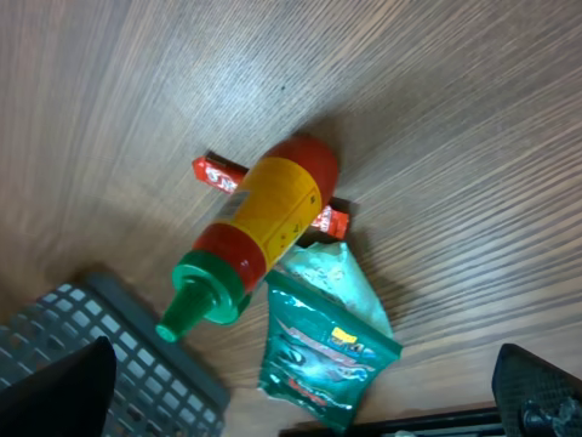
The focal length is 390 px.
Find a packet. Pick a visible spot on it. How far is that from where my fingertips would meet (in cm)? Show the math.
Where the fingertips would meet: pixel (303, 362), depth ≈ 9.5 cm
Packet: pixel (327, 352), depth ≈ 38.7 cm
Ahead = object depth - fingertip depth = 38.7 - 9.5 = 29.2 cm
Right of the fingertips ≈ 2.3 cm
Down from the fingertips ≈ 9.8 cm
Straight-line distance = √(ahead² + right² + down²) = √(29.2² + 2.3² + 9.8²) = 30.9 cm
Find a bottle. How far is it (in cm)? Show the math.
Pixel: (281, 194)
Edges: (215, 218), (273, 264)
Size in the image = √((273 - 215)² + (264 - 218)²) = 74 px
Actual size ≈ 4.4 cm
Depth = focal length · actual size / size in the image = 390 · 4.4 / 74 = 23.2 cm
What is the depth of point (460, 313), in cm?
35.1
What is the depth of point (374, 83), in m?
0.27
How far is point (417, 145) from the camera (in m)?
0.28
